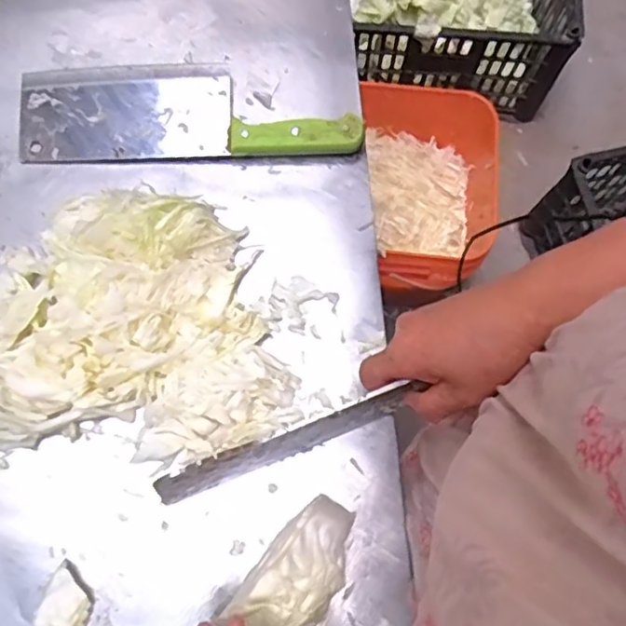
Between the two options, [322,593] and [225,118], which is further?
[225,118]

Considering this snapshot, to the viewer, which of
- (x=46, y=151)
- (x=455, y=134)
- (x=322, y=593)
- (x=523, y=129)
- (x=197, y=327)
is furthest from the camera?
(x=523, y=129)

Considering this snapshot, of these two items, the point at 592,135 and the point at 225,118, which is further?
the point at 592,135

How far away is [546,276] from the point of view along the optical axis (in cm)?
35.7

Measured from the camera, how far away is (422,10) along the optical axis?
1.26 metres

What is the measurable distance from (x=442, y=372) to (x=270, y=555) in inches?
6.89

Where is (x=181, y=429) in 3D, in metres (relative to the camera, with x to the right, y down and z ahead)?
(-0.098, 0.087, 0.468)

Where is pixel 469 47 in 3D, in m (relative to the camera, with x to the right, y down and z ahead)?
(0.305, -0.520, 1.231)

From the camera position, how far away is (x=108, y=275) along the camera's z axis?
0.46 meters

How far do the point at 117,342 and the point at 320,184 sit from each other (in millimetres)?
210

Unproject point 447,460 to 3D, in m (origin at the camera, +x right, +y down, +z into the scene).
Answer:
(0.092, 0.101, 0.431)

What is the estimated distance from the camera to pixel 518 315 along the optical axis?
358 millimetres

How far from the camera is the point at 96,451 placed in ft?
1.57

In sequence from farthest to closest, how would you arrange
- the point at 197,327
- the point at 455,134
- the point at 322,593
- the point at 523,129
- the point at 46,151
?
1. the point at 523,129
2. the point at 455,134
3. the point at 46,151
4. the point at 197,327
5. the point at 322,593

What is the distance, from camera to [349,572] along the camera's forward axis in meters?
0.46

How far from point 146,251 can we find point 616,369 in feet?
1.14

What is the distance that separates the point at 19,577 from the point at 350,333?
305 millimetres

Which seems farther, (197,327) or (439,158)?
(439,158)

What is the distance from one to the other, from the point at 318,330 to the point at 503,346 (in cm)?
17.5

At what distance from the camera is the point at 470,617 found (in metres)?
0.26

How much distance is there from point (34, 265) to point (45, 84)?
0.559 feet

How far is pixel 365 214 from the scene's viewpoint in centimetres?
52.8

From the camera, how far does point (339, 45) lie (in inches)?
22.18
